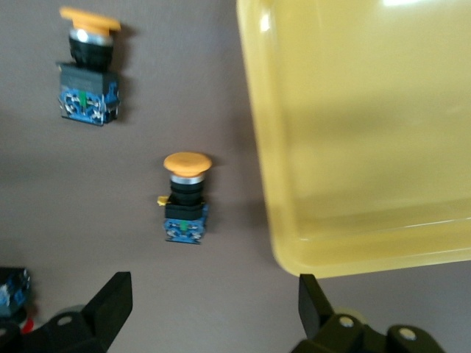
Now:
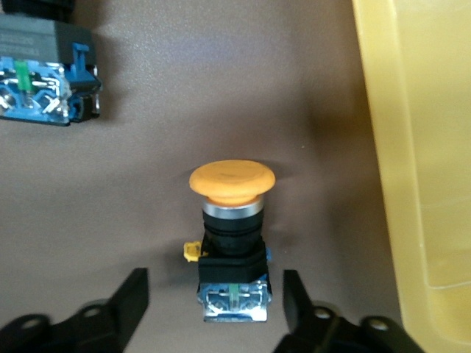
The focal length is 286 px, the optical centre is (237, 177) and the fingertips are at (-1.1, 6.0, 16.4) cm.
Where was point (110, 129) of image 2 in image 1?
[122, 127]
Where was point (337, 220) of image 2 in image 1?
[248, 193]
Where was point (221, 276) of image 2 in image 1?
[176, 215]
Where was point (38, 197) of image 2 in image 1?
[75, 161]
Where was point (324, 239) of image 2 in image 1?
[241, 203]
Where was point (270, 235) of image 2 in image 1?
[210, 198]
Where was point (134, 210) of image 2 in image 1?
[132, 174]
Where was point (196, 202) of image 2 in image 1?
[168, 174]
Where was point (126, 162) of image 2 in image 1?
[130, 146]
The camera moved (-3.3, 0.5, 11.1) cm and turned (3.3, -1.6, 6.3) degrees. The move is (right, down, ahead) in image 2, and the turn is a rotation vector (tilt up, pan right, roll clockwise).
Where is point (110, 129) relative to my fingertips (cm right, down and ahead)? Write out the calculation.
In image 1: (122, 127)
Lens distortion: small
With the camera's turn undone = (122, 127) rotated by (-3.3, 1.6, -6.3) degrees = (128, 156)
Shift in y = 156 - 129 = 27 px
Pixels from centre = 156 - 177 = -21 px
Depth = (focal length · move down - pixels from centre · move ahead) / shift = (286 · 0.5 - (-21) · 11.1) / 27 = (143 - (-233.1)) / 27 = 376.1 / 27 = 13.9 cm
Right of the camera = (x - centre x) · depth / focal length = (110 - 237) · 13.9 / 286 = -6.2 cm
Down from the camera = (y - centre y) · depth / focal length = (129 - 177) · 13.9 / 286 = -2.3 cm
Offset = (right, down, depth) - fingertips = (-6.2, -2.3, 13.9) - (-1.1, 6.0, 16.4) = (-5.1, -8.3, -2.5) cm
Is that point where the fingertips would close? no
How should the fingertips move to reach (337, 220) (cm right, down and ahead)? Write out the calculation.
In image 1: (248, 193)
Lens distortion: small
With the camera's turn undone = (248, 193) rotated by (-3.3, 1.6, -6.3) degrees = (259, 208)
Shift in x = 259 - 337 = -78 px
Pixels from centre = 259 - 237 = 22 px
Depth = (focal length · move right - pixels from centre · move ahead) / shift = (286 · (-3.3) - 22 · 11.1) / (-78) = (-943.8 - 244.2) / (-78) = -1188 / (-78) = 15.2 cm
Right of the camera = (x - centre x) · depth / focal length = (337 - 237) · 15.2 / 286 = 5.3 cm
Down from the camera = (y - centre y) · depth / focal length = (220 - 177) · 15.2 / 286 = 2.3 cm
Offset = (right, down, depth) - fingertips = (5.3, 2.3, 15.2) - (-1.1, 6.0, 16.4) = (6.4, -3.7, -1.2) cm
Is that point where the fingertips would close? no
